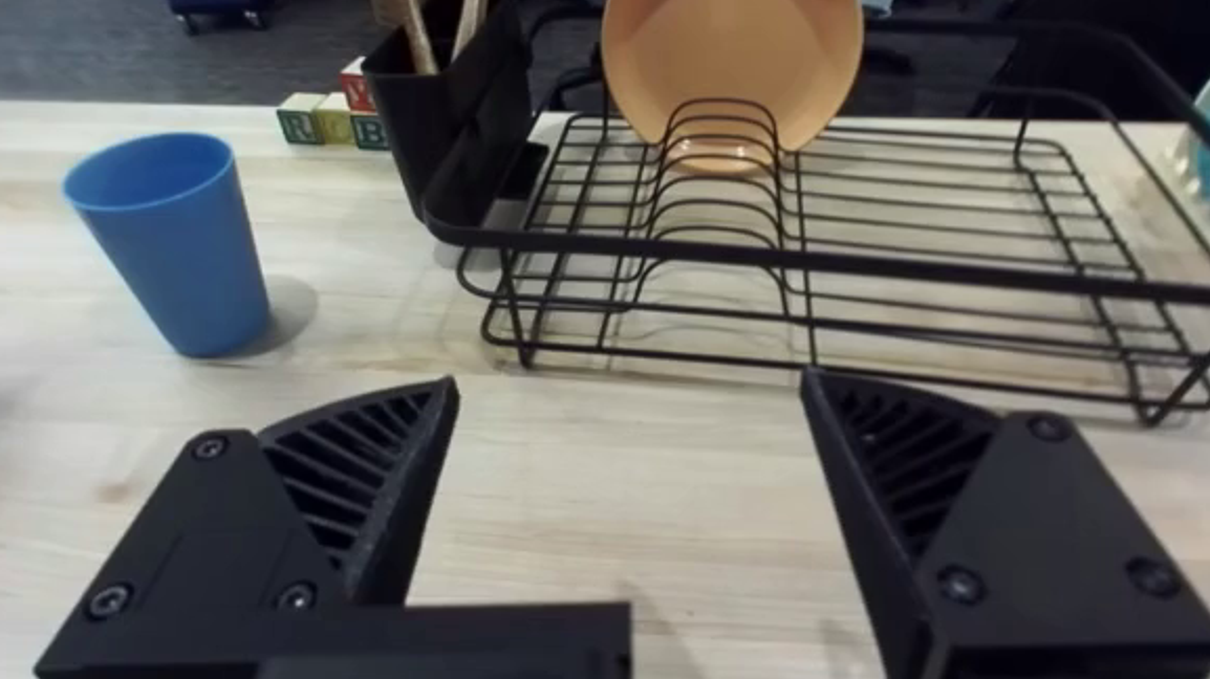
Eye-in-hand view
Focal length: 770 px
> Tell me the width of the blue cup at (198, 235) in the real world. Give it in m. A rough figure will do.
0.07
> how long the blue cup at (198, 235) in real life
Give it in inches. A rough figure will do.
5
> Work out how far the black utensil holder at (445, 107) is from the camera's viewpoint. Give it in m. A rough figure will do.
0.40
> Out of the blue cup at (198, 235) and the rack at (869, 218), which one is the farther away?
rack
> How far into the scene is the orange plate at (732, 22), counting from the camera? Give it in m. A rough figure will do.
0.54
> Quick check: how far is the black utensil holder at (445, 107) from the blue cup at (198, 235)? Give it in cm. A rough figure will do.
14
